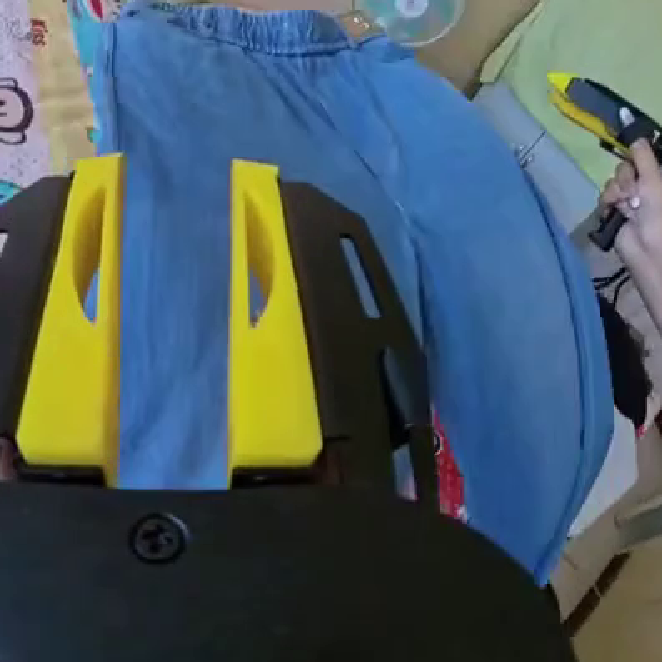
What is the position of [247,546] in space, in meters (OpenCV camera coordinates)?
(-0.009, 0.027, 0.057)

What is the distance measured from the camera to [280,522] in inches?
2.37

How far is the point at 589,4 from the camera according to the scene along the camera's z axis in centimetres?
173.0

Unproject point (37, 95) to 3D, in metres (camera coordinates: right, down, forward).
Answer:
(-0.569, -0.444, 0.717)

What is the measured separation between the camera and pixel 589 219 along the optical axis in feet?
6.799

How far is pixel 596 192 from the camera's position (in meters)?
1.987

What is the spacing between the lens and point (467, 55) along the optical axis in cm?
200.0

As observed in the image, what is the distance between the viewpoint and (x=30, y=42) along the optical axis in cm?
75.5

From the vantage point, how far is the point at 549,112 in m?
2.012

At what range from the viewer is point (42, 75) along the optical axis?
2.436 feet

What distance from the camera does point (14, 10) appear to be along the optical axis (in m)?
0.762
